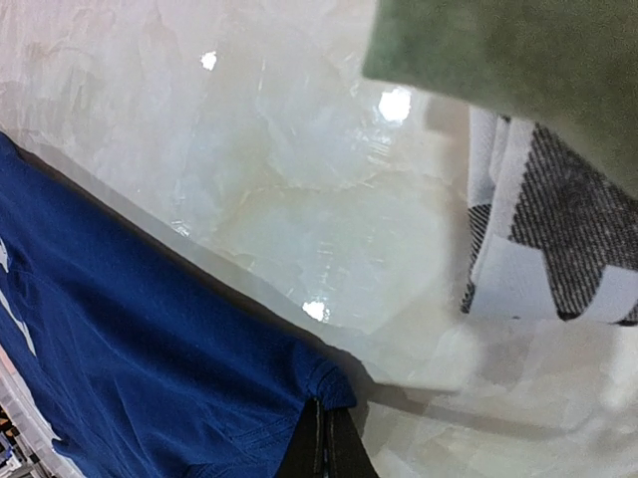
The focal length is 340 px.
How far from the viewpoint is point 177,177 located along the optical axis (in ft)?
0.352

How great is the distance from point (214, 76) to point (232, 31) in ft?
0.050

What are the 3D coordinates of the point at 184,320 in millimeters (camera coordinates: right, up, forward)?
(-49, -30, 113)

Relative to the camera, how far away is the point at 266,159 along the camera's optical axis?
93 millimetres

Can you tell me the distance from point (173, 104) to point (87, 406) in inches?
9.22

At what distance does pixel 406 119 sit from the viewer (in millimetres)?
77

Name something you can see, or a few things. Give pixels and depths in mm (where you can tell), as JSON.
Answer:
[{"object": "green cloth", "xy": [518, 60]}, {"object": "black-and-white cloth", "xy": [538, 249], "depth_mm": 49}]

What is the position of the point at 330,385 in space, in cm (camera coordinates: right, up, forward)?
(0.3, -4.4, 9.4)

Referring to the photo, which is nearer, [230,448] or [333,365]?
[333,365]

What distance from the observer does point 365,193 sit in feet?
0.280

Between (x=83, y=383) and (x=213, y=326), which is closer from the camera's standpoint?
(x=213, y=326)

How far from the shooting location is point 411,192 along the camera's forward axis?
81 millimetres

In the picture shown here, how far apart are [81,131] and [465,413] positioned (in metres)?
0.191

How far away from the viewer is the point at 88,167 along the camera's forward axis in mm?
128

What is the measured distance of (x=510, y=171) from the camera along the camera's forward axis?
50 mm

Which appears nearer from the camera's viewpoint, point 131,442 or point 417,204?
point 417,204

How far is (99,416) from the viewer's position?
0.622 feet

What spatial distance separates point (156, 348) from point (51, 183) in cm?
10.3
